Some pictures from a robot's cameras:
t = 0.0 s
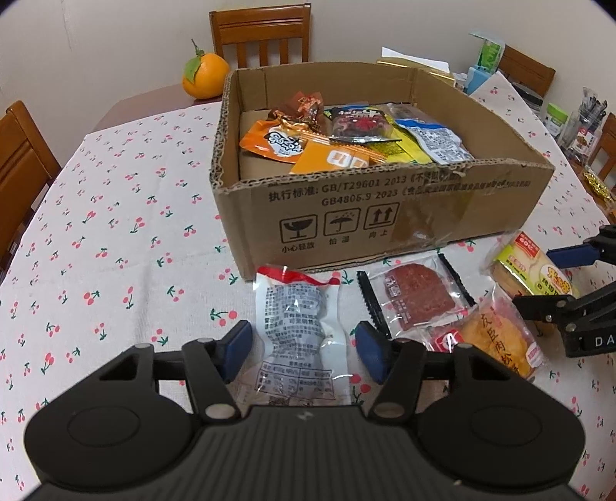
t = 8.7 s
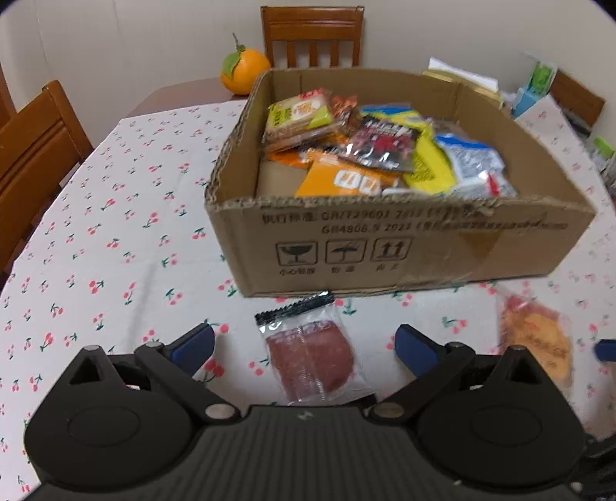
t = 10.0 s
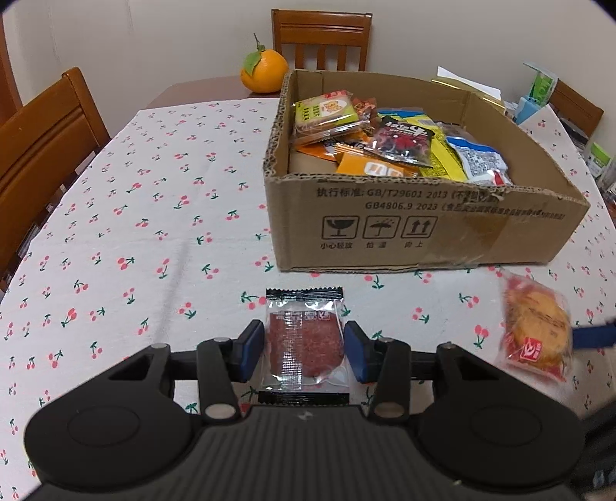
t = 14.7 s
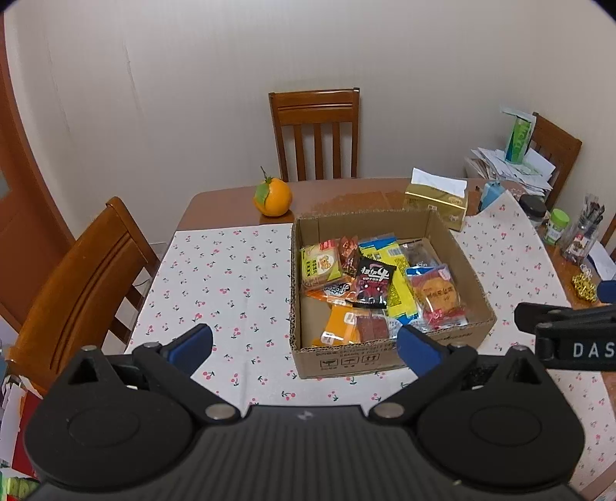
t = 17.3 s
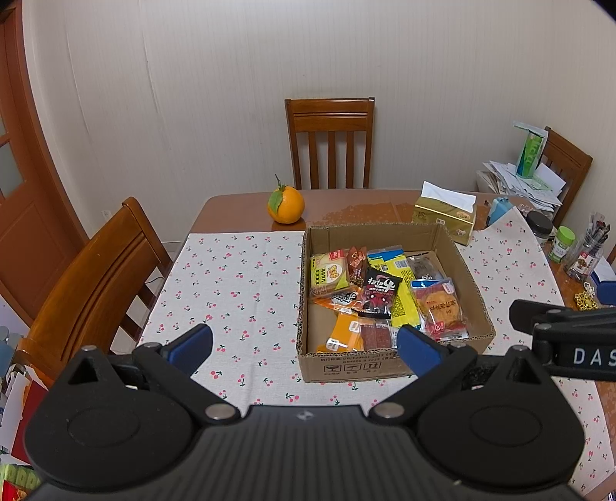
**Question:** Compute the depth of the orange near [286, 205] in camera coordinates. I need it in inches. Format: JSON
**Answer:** {"answer_in": 22.9}

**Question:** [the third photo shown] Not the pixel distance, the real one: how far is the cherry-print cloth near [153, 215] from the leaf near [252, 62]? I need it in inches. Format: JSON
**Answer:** {"answer_in": 12.0}

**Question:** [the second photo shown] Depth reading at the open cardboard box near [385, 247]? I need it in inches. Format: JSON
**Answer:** {"answer_in": 5.5}

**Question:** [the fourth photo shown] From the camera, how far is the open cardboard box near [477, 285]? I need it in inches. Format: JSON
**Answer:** {"answer_in": 13.1}

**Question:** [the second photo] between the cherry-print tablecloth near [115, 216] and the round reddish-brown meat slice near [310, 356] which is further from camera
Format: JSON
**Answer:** {"answer": "cherry-print tablecloth"}

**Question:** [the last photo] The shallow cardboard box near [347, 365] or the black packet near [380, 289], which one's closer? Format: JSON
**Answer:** {"answer": "shallow cardboard box"}

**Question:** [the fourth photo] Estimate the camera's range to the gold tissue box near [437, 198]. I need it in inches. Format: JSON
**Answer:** {"answer_in": 20.3}

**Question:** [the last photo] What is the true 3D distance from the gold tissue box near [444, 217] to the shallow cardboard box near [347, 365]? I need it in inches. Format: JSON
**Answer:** {"answer_in": 14.8}

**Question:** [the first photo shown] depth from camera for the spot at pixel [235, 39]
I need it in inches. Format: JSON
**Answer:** {"answer_in": 32.3}

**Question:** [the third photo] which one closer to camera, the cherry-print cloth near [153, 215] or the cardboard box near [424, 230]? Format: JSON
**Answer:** {"answer": "cardboard box"}

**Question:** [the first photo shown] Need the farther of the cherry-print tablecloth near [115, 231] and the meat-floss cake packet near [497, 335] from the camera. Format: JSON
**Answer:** {"answer": "cherry-print tablecloth"}

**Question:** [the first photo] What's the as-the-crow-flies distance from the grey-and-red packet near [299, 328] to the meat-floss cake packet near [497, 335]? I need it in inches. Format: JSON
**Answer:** {"answer_in": 4.6}

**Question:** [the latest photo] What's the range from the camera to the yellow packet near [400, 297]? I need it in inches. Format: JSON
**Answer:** {"answer_in": 16.3}

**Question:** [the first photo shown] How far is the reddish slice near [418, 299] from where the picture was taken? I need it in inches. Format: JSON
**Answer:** {"answer_in": 6.8}

